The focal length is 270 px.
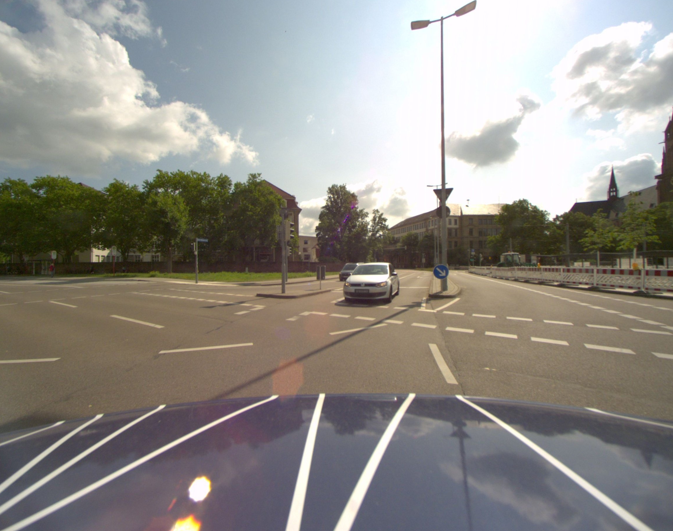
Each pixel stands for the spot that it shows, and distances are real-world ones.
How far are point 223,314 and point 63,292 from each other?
46.2 feet

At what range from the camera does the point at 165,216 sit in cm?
2915

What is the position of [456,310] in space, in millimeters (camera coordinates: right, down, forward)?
(3688, 1381, 8491)

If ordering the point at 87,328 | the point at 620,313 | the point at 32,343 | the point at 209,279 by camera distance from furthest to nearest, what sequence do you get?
the point at 209,279
the point at 620,313
the point at 87,328
the point at 32,343

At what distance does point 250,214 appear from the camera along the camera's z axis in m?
43.7

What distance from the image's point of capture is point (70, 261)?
49.1 metres

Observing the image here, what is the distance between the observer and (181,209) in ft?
107

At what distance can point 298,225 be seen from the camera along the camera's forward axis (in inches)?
2577

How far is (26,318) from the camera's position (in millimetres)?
7746

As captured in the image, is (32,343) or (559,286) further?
(559,286)

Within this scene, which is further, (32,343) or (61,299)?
(61,299)

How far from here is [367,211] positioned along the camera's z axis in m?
69.7

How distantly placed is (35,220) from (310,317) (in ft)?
200

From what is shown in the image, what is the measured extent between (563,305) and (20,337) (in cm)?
1553

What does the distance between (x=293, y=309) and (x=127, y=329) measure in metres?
4.55

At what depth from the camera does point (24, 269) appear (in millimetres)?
48175

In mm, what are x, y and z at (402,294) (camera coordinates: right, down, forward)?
(3022, 1365, 12737)

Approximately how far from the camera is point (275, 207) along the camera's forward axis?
177 feet

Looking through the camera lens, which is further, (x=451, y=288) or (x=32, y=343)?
(x=451, y=288)

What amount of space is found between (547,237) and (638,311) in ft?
274

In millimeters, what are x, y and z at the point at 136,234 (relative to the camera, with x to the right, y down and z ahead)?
(-33197, -5190, 42101)

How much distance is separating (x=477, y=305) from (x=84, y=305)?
14.9 meters

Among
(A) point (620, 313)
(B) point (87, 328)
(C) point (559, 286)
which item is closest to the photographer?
(B) point (87, 328)
